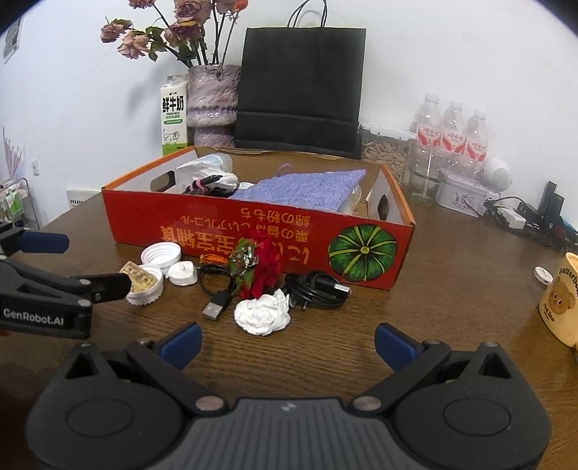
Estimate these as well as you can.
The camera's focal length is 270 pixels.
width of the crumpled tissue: 2.7 centimetres
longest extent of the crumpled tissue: 4.1 centimetres
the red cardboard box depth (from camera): 23.7 centimetres
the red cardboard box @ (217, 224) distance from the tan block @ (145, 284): 8.4 centimetres
